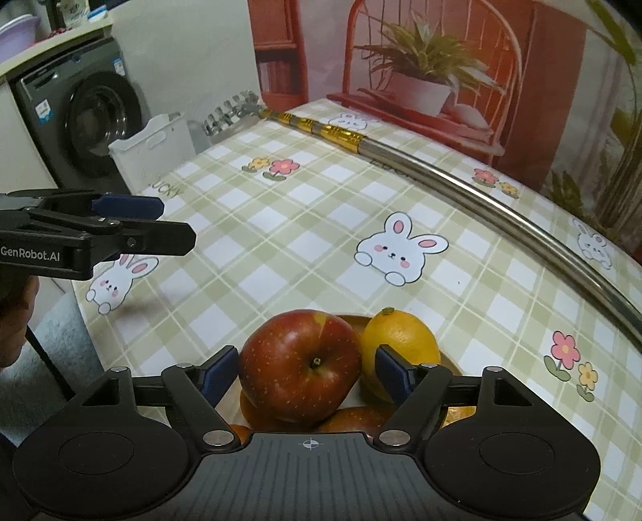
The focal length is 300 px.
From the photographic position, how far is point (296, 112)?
0.532m

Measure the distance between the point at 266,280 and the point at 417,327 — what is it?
0.500ft

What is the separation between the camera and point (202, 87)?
3.670 ft

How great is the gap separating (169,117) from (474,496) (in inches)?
56.85

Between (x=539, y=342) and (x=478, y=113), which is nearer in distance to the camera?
(x=539, y=342)

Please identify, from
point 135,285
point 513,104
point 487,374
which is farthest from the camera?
point 513,104

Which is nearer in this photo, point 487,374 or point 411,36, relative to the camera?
point 487,374

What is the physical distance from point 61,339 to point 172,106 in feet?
4.438

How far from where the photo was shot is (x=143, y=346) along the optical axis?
24.8 centimetres

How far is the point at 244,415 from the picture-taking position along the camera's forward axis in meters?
0.194

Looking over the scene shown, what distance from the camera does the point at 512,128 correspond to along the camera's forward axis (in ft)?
1.500

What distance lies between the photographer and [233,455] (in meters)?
0.052

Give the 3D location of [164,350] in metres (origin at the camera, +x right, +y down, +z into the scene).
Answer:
(-0.129, 0.061, 0.244)

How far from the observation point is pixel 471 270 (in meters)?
0.273

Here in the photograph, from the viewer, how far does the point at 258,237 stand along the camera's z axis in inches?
12.44

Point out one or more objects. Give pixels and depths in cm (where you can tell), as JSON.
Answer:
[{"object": "washing machine", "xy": [80, 116], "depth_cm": 84.7}, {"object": "white bin", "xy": [151, 150], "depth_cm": 97.8}, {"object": "red apple", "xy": [299, 367], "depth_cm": 12.4}, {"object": "yellow-orange citrus", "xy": [401, 337], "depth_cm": 17.2}, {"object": "bowl", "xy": [353, 319]}]

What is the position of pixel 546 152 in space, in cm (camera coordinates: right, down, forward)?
(48.7, -26.8, 43.1)

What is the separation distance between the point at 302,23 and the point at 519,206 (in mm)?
678
